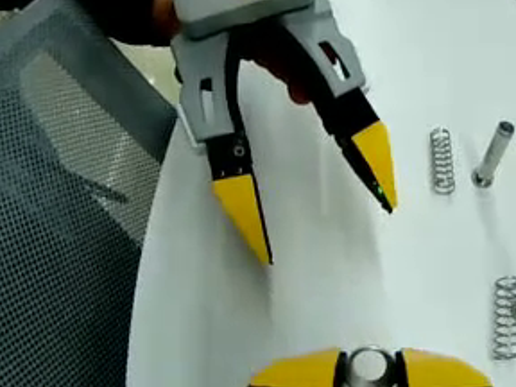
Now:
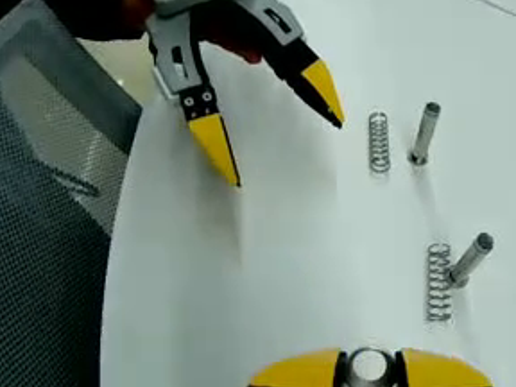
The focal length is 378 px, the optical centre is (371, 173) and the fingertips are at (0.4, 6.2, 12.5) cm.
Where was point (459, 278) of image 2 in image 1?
out of view
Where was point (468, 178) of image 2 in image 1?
out of view
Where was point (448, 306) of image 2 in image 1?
out of view
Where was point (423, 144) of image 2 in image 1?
[491, 165]
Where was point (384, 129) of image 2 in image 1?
[447, 148]
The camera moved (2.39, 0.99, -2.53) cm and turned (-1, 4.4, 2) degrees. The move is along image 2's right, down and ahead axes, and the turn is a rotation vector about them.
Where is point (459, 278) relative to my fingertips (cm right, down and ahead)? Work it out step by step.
Match in image 1: out of view, so can't triangulate
Depth: about 23.8 cm
Right of the camera: about 5.8 cm
Down from the camera: about 6.9 cm
From the fingertips = (right, down, depth) - fingertips = (5.8, 6.9, 23.8) - (0.4, 6.2, 12.5) = (5.4, 0.7, 11.3) cm
Between the fingers? no
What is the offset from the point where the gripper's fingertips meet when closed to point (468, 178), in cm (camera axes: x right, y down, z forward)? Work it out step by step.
Match in image 1: out of view, so can't triangulate
Depth: about 29.9 cm
Right of the camera = (x - centre x) * depth / focal length = (468 - 371) * 29.9 / 378 = 7.7 cm
Down from the camera = (y - centre y) * depth / focal length = (178 - 173) * 29.9 / 378 = 0.4 cm
From the fingertips = (right, down, depth) - fingertips = (7.7, 0.4, 29.9) - (0.4, 6.2, 12.5) = (7.3, -5.8, 17.4) cm
Between the fingers? no
